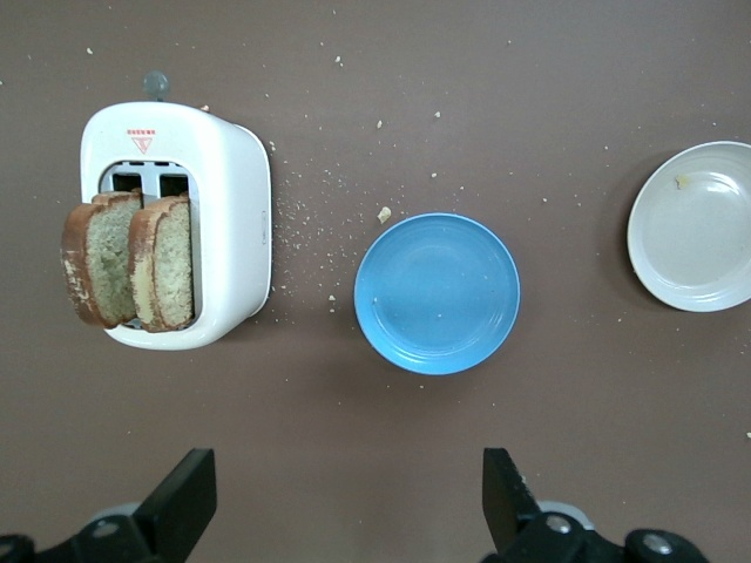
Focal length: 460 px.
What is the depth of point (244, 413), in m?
0.601
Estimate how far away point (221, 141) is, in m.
0.399
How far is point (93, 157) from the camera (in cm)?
38.5
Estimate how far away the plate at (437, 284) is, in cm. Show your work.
Real span ≈ 19.6 cm
Edges: (354, 294), (519, 294)
Span in pixels = 519 − 354 = 165 px
Distance = focal length × real span / span in pixels = 460 × 19.6 / 165 = 54.6 cm
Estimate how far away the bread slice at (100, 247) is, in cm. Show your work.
Real span ≈ 10.4 cm
Edges: (96, 324), (103, 193)
Span in pixels = √((103 − 96)² + (324 − 193)²) = 131 px
Distance = focal length × real span / span in pixels = 460 × 10.4 / 131 = 36.5 cm
